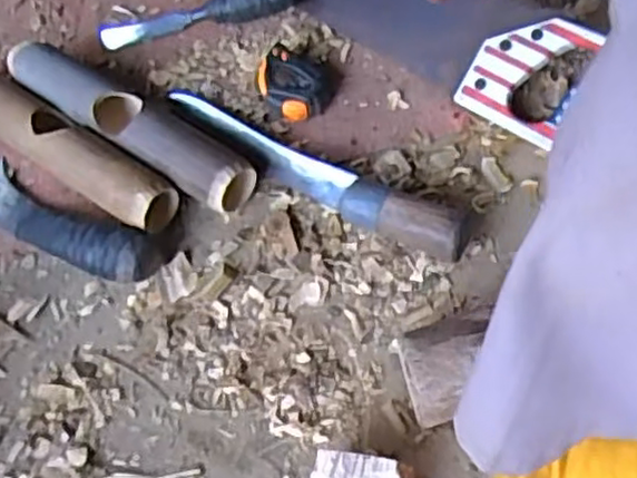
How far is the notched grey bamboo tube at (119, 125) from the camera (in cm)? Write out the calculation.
Edges: (15, 45), (250, 199)
True size ≈ 26.4 cm
Size in pixels = √((250 − 15)² + (199 − 45)²) = 281 px
Focal length ≈ 740 px
Distance = focal length × true size ÷ size in pixels = 740 × 26.4 ÷ 281 = 69.5 cm
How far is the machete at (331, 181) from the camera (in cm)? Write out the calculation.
Edges: (165, 98), (473, 232)
True size ≈ 30.1 cm
Size in pixels = √((473 − 165)² + (232 − 98)²) = 336 px
Distance = focal length × true size ÷ size in pixels = 740 × 30.1 ÷ 336 = 66.3 cm
